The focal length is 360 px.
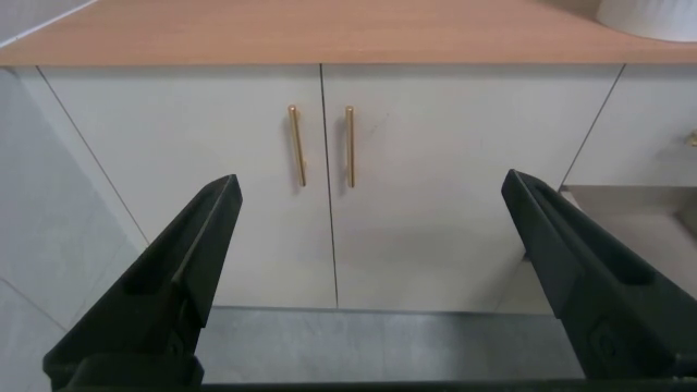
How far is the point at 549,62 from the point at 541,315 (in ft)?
2.816

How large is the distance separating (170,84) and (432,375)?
2.975 feet

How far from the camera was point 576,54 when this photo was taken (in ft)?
1.509

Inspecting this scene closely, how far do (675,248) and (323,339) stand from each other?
34.65 inches

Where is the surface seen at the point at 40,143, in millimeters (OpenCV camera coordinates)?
(-489, -93, 554)

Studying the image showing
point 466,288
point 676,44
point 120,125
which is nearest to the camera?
point 676,44

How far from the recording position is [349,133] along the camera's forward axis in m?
0.529

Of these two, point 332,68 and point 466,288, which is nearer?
point 332,68

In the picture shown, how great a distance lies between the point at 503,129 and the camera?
1.804 ft

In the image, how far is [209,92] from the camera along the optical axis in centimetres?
51.8

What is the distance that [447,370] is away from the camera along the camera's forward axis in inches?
38.04

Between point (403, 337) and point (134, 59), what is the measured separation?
0.938 meters

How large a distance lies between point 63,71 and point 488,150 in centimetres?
65.8

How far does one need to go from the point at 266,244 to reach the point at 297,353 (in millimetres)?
420

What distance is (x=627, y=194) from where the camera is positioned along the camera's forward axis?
70.3 centimetres

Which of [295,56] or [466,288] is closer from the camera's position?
[295,56]

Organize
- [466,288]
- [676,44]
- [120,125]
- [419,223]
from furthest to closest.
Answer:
[466,288] → [419,223] → [120,125] → [676,44]

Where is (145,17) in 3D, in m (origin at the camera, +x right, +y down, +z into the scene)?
(-0.345, -0.313, 0.593)

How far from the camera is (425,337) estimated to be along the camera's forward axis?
103.6 cm

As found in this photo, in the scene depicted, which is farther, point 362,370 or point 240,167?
point 362,370

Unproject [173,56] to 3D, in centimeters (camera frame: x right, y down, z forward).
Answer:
(-23.5, -19.7, 47.2)

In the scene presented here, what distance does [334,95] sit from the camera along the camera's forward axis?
0.515 m

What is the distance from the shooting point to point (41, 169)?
558 mm
